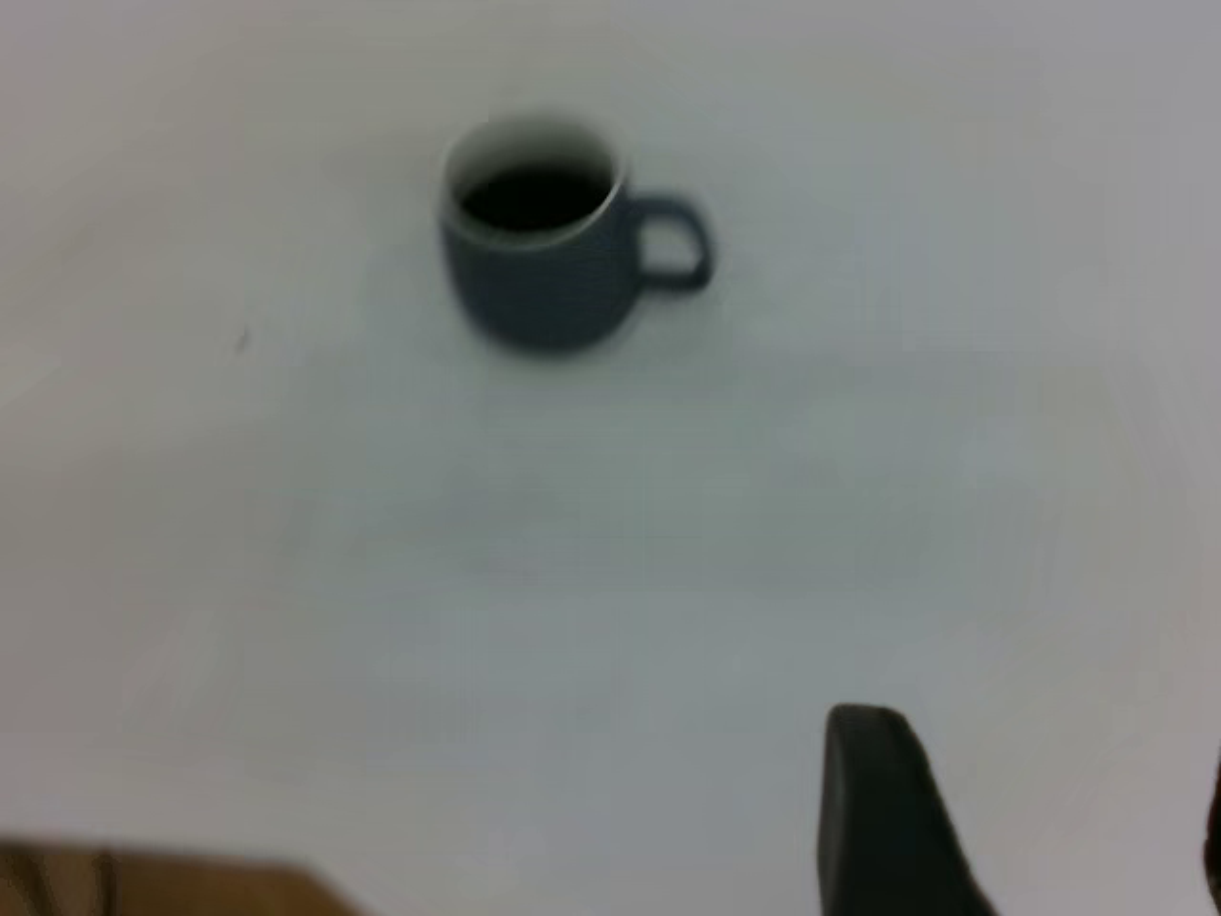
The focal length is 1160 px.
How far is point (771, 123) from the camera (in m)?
0.649
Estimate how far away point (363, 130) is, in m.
0.651
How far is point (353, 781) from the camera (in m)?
0.473
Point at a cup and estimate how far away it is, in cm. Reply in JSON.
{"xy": [548, 245], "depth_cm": 48.8}
